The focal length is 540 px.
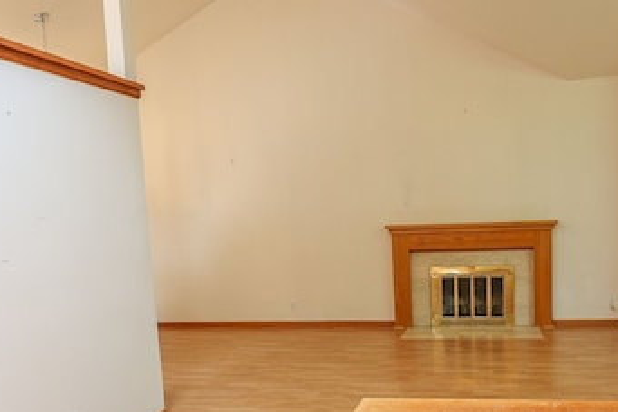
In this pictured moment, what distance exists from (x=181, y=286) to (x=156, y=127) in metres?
1.83

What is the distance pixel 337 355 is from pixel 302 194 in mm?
1996

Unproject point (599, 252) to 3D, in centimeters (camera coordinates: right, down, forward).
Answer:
(295, 45, 502)

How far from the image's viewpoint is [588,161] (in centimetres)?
510

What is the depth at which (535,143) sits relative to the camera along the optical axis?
5301 mm

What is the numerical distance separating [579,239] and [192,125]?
14.5ft

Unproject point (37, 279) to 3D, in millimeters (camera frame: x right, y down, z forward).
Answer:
(-1248, 365, 2775)

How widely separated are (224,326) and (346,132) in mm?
2622

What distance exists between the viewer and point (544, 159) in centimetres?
526

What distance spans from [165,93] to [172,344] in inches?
111

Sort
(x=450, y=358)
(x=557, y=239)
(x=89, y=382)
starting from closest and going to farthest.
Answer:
(x=89, y=382)
(x=450, y=358)
(x=557, y=239)

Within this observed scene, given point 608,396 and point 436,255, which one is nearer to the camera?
point 608,396

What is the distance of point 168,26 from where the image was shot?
6.45 meters

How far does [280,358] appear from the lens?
4.84 m

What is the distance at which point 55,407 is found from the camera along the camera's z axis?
9.11 ft

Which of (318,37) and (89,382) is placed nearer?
(89,382)

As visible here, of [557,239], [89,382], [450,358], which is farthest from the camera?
[557,239]

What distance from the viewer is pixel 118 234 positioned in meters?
3.33

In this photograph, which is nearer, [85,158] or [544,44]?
[85,158]

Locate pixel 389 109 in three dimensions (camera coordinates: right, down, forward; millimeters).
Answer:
(888, -1014, 5808)

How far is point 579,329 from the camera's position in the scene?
4.93m

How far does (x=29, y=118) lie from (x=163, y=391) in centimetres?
197

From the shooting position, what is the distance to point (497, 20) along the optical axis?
464 cm
